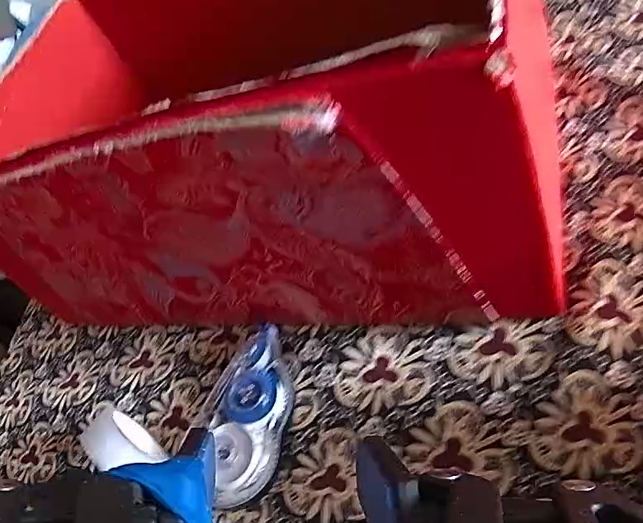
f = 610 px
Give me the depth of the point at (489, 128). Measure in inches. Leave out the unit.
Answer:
6.5
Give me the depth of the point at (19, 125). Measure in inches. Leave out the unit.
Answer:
12.9
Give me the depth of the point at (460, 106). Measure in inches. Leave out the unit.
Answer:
6.4
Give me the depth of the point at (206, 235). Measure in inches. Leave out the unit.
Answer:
9.4
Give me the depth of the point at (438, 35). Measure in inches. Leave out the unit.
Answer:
6.2
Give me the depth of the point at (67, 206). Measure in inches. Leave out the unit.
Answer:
9.4
